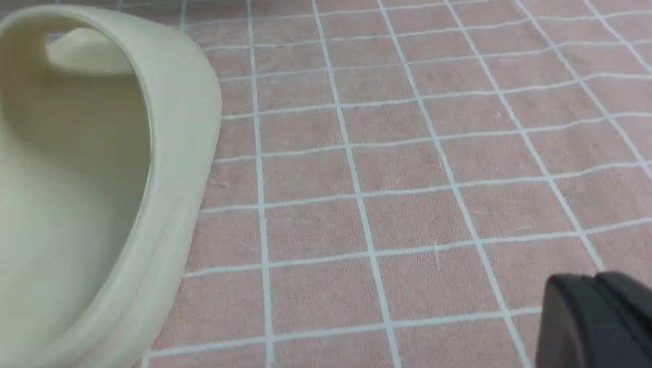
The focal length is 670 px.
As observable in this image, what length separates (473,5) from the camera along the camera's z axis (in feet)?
1.620

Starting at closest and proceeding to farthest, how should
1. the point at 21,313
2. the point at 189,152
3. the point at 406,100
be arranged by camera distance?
the point at 21,313
the point at 189,152
the point at 406,100

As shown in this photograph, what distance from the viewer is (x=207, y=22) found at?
491 millimetres

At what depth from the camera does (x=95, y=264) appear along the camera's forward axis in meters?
0.298

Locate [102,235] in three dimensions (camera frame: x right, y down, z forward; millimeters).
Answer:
(-104, 24, 310)

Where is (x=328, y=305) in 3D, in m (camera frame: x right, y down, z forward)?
(0.001, 0.053, 0.295)

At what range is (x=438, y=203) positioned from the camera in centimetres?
33.9

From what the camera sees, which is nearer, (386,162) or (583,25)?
(386,162)

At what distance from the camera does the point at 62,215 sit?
1.042 feet

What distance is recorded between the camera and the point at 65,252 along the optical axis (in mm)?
303

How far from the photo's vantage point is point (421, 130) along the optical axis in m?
0.384

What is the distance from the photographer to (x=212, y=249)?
322 mm

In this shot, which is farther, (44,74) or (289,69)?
(289,69)

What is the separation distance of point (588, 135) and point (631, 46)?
0.106m

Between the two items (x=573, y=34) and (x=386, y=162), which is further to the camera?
(x=573, y=34)

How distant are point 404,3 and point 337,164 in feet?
0.624

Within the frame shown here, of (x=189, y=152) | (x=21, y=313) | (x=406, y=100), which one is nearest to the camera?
(x=21, y=313)

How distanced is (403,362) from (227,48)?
27.0 centimetres

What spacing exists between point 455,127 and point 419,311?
133 mm

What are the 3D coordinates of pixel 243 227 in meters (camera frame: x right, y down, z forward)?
(-0.041, 0.021, 0.332)

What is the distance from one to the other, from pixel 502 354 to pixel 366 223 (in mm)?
90

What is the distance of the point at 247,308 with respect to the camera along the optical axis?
296 millimetres
